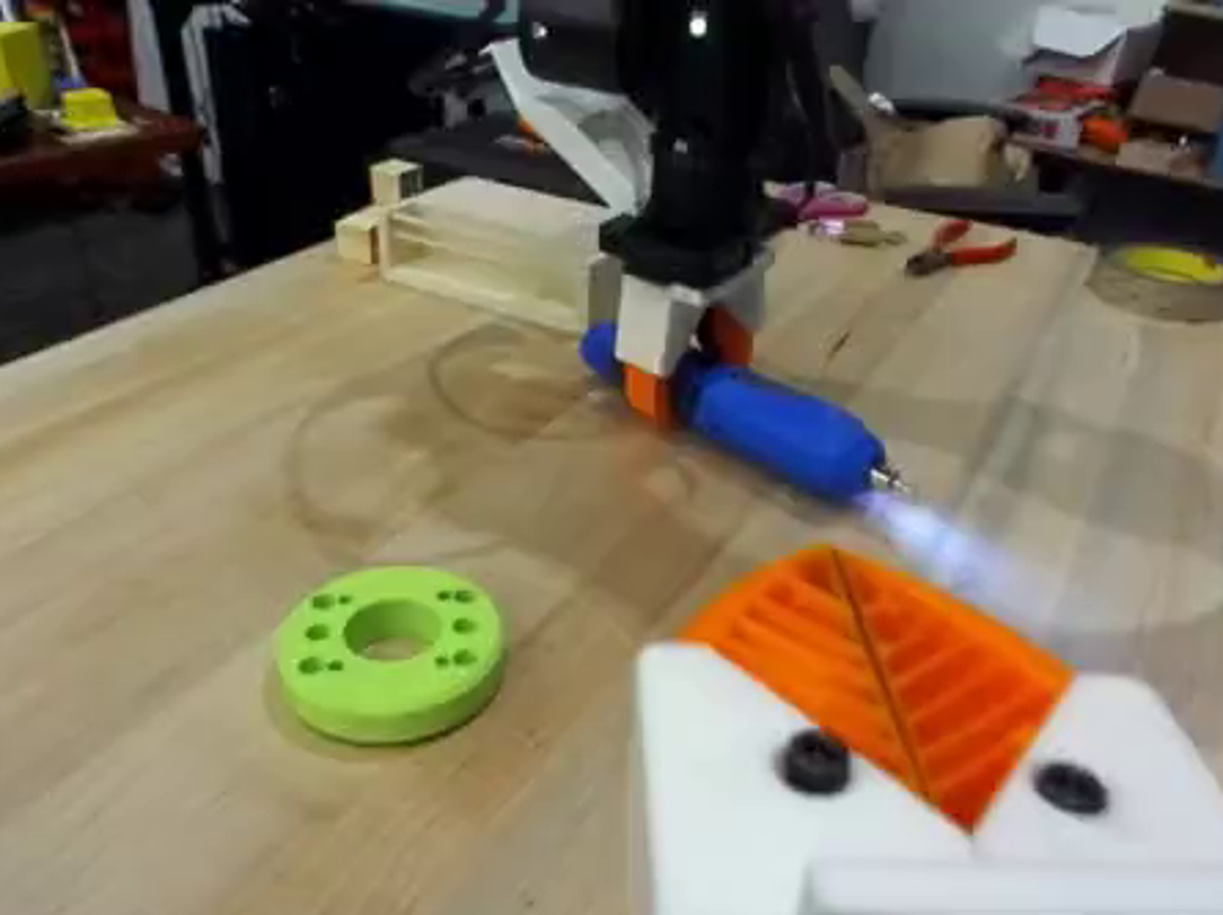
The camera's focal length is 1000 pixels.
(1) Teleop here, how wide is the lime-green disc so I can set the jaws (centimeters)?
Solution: 8.5
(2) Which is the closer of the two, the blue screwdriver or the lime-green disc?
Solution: lime-green disc
